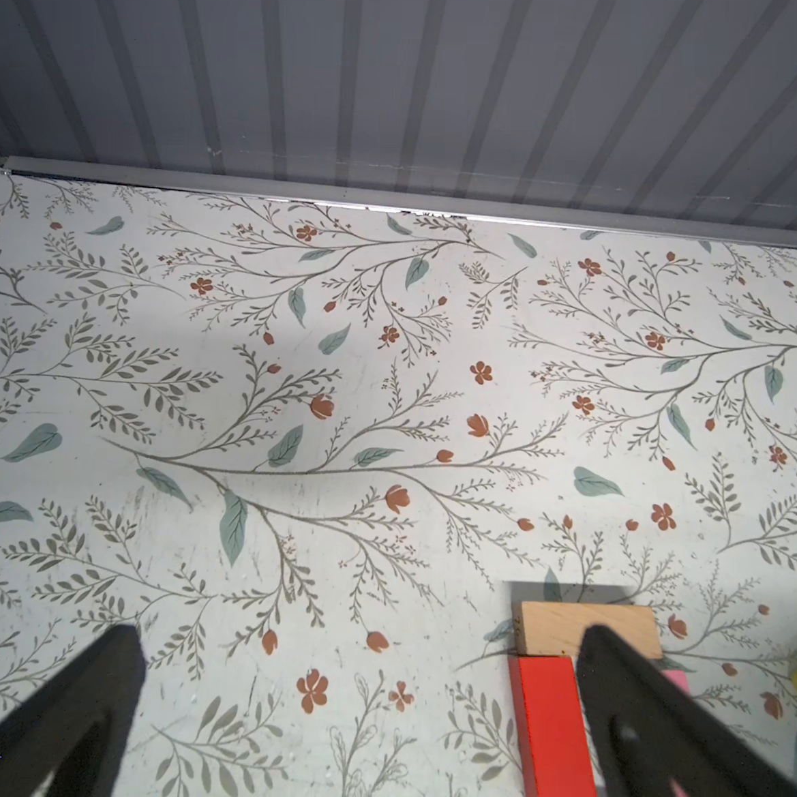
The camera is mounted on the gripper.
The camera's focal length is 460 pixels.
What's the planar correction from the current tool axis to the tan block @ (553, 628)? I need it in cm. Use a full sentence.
It's 10.5 cm to the right and 13.0 cm down in the gripper's frame.
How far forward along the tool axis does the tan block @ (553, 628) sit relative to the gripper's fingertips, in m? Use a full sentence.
For the fingertips to be even with the tan block @ (553, 628), the arm must advance 0.101 m.
